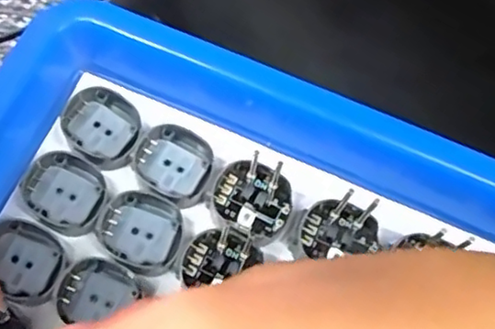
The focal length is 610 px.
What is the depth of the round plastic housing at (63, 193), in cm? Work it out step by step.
Opposite edges: (27, 172), (99, 210)
True size ≈ 2.8 cm
Size in the image = √((99 − 27)² + (210 − 172)²) = 81 px
Depth = focal length × true size / size in the image = 610 × 2.8 / 81 = 21.1 cm
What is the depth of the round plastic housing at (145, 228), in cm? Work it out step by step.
Opposite edges: (104, 213), (177, 250)
True size ≈ 2.8 cm
Size in the image = √((177 − 104)² + (250 − 213)²) = 82 px
Depth = focal length × true size / size in the image = 610 × 2.8 / 82 = 20.8 cm
